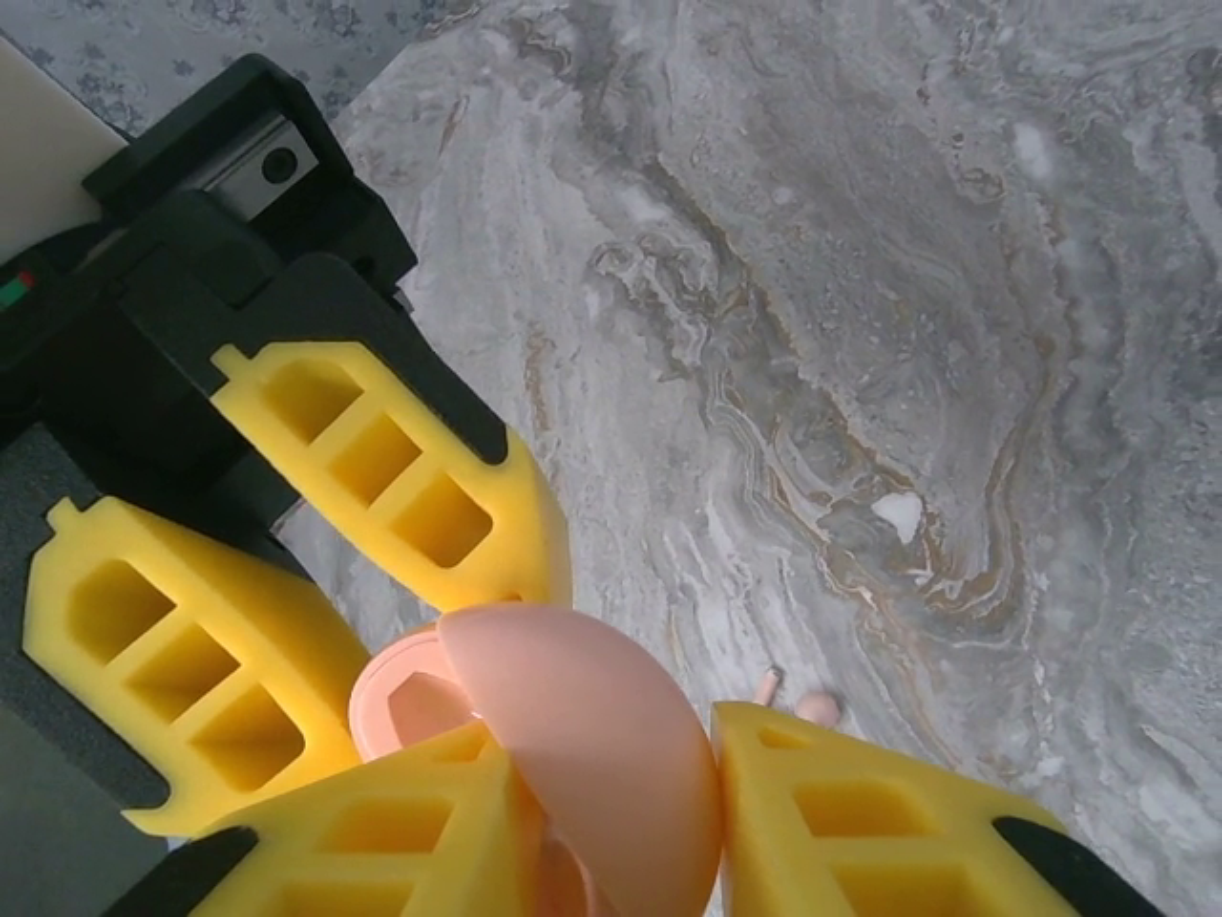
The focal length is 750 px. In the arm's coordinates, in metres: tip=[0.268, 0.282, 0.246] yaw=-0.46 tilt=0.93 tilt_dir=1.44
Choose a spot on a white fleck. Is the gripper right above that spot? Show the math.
White fleck: pixel (1028, 142)
Going straight down, the gripper lands at: (622, 741)
Gap right in the picture ≈ 0.111 m
Gap up in the picture ≈ 0.262 m
Picture right, in the arm's axes = (cos(yaw), sin(yaw)) = (cos(-0.46), sin(-0.46)) = (0.896, -0.444)
Picture up, in the arm's axes = (-sin(yaw), cos(yaw)) = (0.444, 0.896)
Move = gap right * picture right + gap up * picture up = 0.111 * (0.896, -0.444) + 0.262 * (0.444, 0.896) = (0.216, 0.185) m
Goal = tip + move = (0.268, 0.282) + (0.216, 0.185) = (0.484, 0.467) m
Length of the move = sqrt(0.216^2 + 0.185^2) = 0.284 m
Lined up (within 0.02 m)? 0.284 >= 0.02, so no
